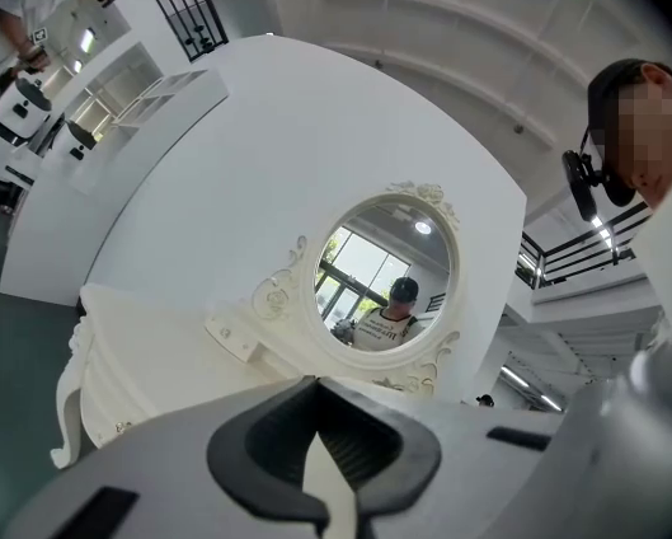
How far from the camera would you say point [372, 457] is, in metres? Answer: Approximately 0.058 metres
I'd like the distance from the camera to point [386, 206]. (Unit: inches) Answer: Approximately 28.6 inches
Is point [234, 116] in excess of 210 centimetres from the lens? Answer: No
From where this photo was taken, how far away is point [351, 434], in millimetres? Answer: Approximately 70 millimetres
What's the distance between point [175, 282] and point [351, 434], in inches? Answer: Approximately 34.7 inches
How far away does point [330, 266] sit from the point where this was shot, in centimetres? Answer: Approximately 66.2 centimetres
